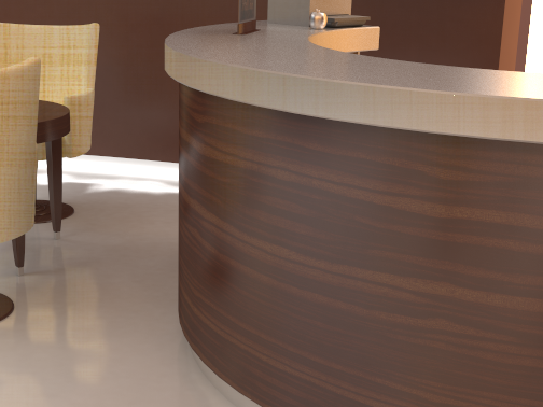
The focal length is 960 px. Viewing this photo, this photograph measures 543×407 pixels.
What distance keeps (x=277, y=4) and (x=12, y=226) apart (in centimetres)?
152

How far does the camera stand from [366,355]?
2.55 metres

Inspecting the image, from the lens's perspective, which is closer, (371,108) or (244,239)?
(371,108)

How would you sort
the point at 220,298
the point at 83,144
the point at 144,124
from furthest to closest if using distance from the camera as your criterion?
the point at 144,124
the point at 83,144
the point at 220,298

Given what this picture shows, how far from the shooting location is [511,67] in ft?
16.8

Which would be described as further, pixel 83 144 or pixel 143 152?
pixel 143 152

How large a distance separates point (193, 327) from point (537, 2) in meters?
3.42

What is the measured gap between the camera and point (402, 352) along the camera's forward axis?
2.48 m

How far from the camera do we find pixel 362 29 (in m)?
4.10

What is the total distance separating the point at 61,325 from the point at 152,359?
1.57 feet

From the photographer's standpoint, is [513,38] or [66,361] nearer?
[66,361]

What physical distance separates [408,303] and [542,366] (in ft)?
1.17

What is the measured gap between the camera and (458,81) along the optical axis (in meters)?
2.42

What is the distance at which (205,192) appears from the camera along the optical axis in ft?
9.86

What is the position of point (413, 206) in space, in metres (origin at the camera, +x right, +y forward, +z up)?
(0.35, 2.39, -0.01)

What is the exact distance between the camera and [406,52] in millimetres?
5281

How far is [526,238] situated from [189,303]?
1348mm

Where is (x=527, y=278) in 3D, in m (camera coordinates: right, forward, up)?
(0.61, 2.30, -0.18)

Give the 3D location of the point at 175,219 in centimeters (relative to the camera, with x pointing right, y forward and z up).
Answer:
(-52, 517, -9)

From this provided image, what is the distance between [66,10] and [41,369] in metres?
3.34

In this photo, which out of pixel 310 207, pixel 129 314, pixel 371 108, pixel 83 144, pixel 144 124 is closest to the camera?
pixel 371 108

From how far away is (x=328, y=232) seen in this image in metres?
2.55

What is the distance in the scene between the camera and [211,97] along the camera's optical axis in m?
2.89
